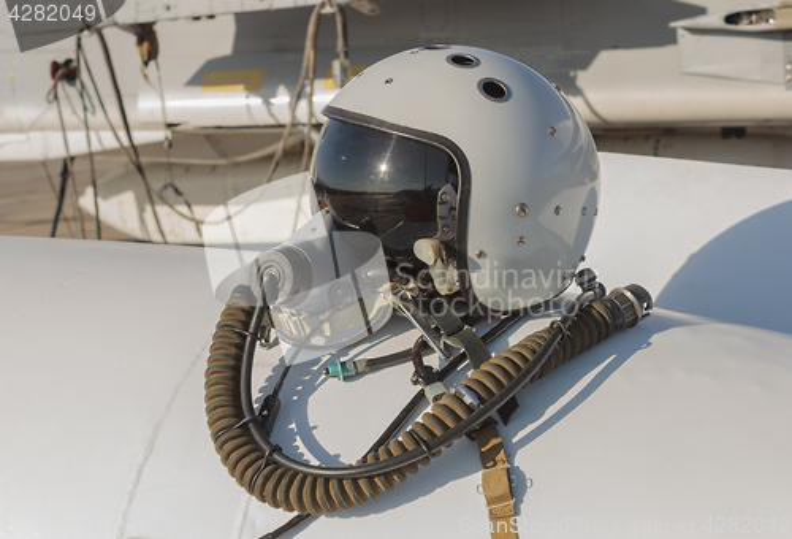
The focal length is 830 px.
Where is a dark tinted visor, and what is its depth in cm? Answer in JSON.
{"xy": [382, 183], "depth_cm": 80.1}
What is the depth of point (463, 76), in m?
0.820
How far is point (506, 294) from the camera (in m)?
0.848
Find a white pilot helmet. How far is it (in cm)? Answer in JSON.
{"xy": [464, 173], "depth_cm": 79.0}
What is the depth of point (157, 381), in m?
0.810
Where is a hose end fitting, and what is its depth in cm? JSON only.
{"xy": [629, 305], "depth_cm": 84.1}
